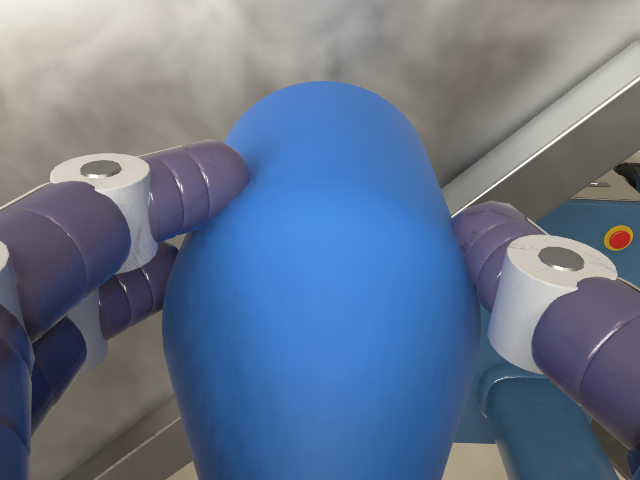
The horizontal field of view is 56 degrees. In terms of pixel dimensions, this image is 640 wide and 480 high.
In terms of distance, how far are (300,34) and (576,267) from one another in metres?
0.197

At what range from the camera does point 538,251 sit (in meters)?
0.106

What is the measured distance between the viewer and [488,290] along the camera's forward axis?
0.365ft

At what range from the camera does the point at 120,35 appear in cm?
26.6

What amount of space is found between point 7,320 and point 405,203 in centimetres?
6.9

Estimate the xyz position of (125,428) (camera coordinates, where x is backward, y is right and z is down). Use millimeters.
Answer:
(-385, -124, 120)

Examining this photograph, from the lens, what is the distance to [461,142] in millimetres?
290

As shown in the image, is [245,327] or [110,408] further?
[110,408]

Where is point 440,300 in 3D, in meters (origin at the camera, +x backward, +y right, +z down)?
(-0.102, 0.021, 0.010)

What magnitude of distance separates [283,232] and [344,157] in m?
0.027

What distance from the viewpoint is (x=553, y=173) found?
266 millimetres

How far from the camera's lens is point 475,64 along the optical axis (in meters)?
0.272

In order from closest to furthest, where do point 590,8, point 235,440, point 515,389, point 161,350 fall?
1. point 235,440
2. point 590,8
3. point 161,350
4. point 515,389

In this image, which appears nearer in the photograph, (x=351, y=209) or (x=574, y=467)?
(x=351, y=209)

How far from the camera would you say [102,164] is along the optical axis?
10.3 cm

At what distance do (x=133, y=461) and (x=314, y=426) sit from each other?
315mm

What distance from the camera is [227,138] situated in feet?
0.555

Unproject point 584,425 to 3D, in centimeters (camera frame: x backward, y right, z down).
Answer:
(-101.7, 44.7, 31.3)

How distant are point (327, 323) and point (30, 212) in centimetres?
4.6

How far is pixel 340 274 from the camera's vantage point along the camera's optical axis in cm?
9.6

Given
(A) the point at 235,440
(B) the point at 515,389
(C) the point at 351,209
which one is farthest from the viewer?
(B) the point at 515,389

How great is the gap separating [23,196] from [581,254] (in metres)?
0.093

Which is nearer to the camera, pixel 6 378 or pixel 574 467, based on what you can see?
pixel 6 378
